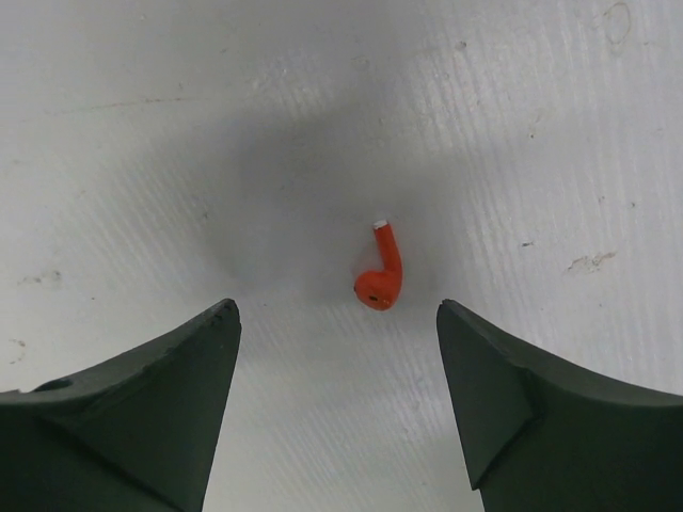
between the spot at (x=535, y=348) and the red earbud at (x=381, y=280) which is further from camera the red earbud at (x=381, y=280)
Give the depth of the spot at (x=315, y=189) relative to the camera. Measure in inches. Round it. 6 inches
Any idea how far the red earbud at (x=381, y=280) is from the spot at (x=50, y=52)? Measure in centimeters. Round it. 13 centimeters
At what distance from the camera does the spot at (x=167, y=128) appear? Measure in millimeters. 140 millimeters
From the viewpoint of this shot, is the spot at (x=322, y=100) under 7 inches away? yes
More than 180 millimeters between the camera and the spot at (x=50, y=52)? no
